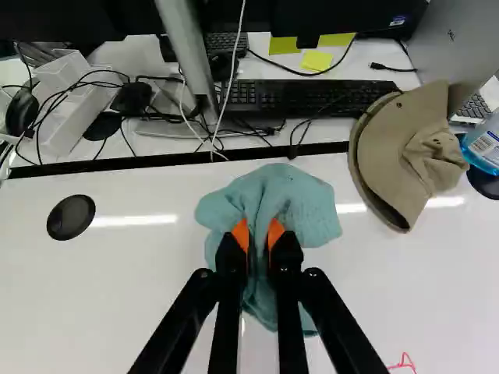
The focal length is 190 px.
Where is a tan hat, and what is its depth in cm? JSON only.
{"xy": [406, 159], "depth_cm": 35.6}
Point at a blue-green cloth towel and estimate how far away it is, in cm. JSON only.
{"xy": [279, 191], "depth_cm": 15.6}
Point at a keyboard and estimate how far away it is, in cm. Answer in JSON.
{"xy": [297, 97], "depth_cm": 41.9}
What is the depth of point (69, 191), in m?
0.36
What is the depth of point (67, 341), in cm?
26.1
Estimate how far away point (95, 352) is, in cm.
25.6
